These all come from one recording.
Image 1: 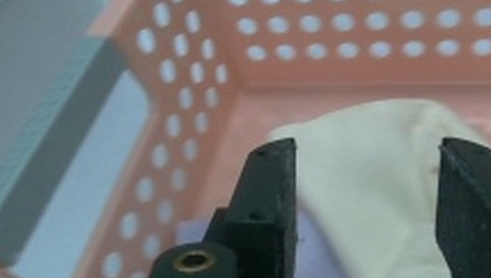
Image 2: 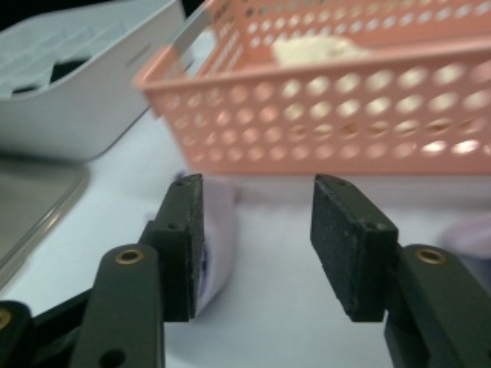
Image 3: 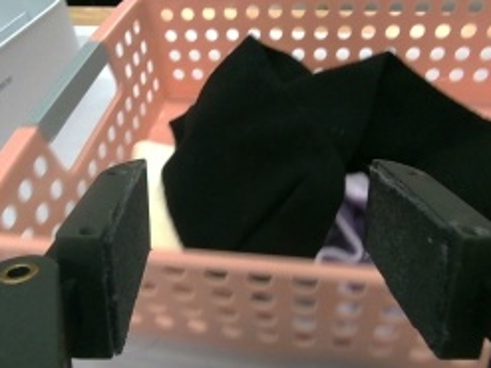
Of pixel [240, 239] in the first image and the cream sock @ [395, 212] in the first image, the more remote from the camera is the cream sock @ [395, 212] in the first image.
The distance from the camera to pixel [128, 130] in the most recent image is 27.9 centimeters.
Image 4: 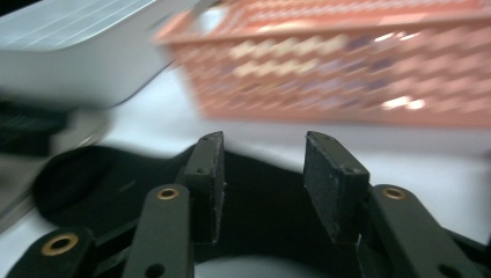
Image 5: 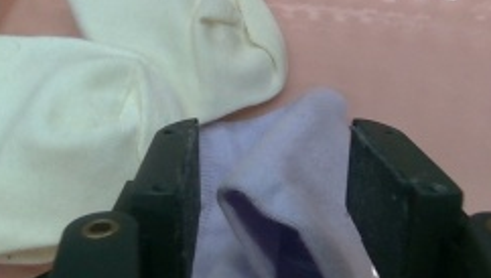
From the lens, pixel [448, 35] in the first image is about 20.4 centimeters away.
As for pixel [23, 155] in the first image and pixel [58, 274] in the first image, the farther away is pixel [58, 274] in the first image.
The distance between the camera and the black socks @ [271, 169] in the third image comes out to 19.8 centimeters.
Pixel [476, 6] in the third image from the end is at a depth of 26.1 centimeters.
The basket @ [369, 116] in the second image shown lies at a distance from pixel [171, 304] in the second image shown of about 15.1 centimeters.
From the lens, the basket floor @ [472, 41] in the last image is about 19.0 centimeters away.
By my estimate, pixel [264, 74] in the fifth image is 17.3 centimeters from the camera.
